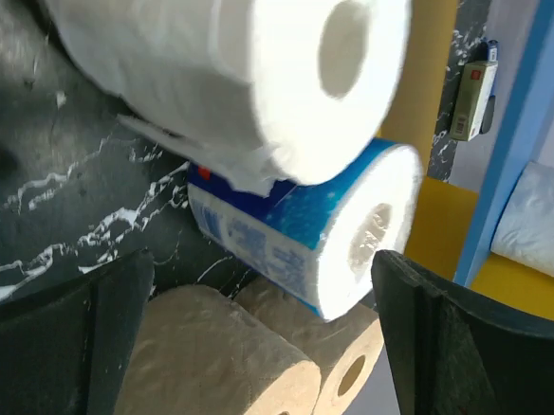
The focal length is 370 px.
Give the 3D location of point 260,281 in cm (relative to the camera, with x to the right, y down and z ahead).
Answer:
(-1.5, 6.7, 33.7)

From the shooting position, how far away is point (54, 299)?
0.089 m

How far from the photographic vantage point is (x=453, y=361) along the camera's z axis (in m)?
0.081

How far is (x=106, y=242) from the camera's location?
21.5 centimetres

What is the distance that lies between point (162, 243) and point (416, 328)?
0.184 m

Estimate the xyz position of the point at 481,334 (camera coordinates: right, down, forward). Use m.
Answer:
(0.040, 0.025, 0.071)

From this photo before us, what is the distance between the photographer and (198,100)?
0.130m

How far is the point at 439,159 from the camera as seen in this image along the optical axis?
619mm

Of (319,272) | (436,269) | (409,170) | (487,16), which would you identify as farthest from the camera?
(487,16)

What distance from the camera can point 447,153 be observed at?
640 mm

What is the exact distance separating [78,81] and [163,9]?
0.088 meters

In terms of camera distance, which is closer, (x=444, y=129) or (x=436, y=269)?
(x=436, y=269)

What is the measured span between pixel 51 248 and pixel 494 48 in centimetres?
64.6

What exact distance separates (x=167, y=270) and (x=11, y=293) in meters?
0.092

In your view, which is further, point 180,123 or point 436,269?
point 436,269

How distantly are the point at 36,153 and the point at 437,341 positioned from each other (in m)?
0.180

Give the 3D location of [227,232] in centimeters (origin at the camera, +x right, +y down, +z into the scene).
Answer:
(-3.0, 1.5, 22.6)

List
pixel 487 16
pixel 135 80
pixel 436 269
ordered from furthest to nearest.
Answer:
1. pixel 487 16
2. pixel 436 269
3. pixel 135 80

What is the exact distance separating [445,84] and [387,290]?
48.1 centimetres

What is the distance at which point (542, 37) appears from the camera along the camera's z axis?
225 millimetres

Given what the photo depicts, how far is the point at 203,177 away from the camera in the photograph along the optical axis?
0.748 feet

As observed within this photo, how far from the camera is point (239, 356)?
213mm

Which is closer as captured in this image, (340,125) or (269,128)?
(269,128)
